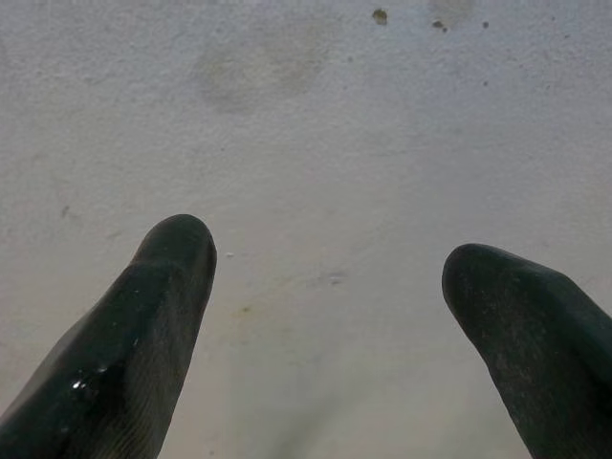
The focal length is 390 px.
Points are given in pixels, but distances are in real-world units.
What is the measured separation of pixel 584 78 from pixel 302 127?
0.586ft

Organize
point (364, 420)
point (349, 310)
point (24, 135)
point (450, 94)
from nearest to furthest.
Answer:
point (24, 135)
point (450, 94)
point (349, 310)
point (364, 420)

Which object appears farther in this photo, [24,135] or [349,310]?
[349,310]

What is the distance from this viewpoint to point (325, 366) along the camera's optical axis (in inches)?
14.23

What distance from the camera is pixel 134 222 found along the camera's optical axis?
0.24 meters

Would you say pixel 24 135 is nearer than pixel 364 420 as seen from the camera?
Yes

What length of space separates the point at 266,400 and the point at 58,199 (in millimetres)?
261

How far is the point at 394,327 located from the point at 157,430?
11.82 inches

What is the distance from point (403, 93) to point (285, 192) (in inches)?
3.66

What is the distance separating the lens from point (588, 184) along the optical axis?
285mm

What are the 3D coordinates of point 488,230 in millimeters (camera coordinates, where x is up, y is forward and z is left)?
(-2, 297, -140)

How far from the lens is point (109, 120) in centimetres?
20.4

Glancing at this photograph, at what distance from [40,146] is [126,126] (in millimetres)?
46

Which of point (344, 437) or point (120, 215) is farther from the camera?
point (344, 437)

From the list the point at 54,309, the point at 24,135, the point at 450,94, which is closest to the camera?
the point at 24,135

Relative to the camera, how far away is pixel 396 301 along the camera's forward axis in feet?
1.07

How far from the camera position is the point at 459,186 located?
27.0 cm

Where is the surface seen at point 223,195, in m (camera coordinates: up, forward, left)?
(0.021, 0.243, 0.053)

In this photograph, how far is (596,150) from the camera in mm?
269

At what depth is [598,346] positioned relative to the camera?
2.32 inches

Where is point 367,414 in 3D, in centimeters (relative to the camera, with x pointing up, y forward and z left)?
(-20.4, 42.3, -6.6)

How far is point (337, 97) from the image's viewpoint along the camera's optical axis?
0.724 ft

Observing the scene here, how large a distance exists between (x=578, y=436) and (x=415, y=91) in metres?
0.20
